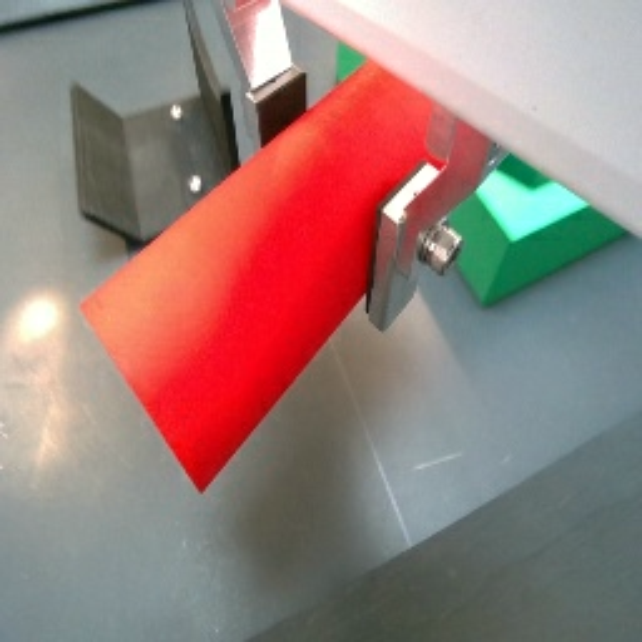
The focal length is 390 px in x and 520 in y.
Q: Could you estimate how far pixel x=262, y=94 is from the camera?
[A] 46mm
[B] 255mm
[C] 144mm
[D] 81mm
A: C
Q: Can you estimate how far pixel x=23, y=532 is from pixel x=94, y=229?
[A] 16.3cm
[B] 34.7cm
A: A
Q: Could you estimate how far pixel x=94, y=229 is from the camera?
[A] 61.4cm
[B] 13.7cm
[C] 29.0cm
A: C
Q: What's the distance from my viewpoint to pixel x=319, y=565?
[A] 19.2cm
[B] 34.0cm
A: A
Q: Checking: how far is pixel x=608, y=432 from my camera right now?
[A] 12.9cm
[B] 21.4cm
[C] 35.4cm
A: B
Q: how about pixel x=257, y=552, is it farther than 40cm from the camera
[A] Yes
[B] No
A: B
